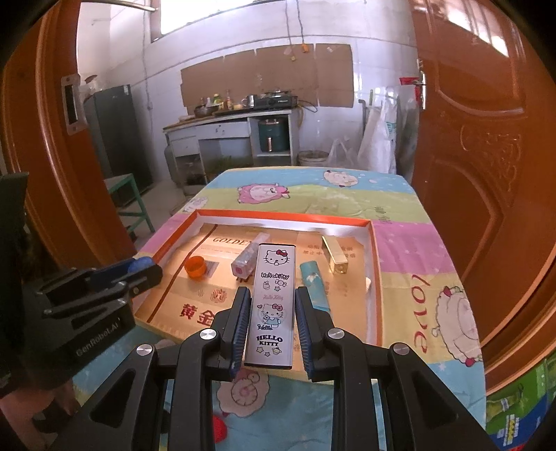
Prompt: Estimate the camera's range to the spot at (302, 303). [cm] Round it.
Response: Estimated at 10 centimeters.

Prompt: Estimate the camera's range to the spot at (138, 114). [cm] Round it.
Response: Estimated at 208 centimeters.

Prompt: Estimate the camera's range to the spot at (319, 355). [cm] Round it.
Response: Estimated at 7 centimeters.

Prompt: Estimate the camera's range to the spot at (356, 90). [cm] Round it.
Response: Estimated at 153 centimeters.

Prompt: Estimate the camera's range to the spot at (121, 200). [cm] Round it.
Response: Estimated at 204 centimeters.

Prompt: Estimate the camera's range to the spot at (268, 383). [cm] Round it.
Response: Estimated at 16 centimeters.

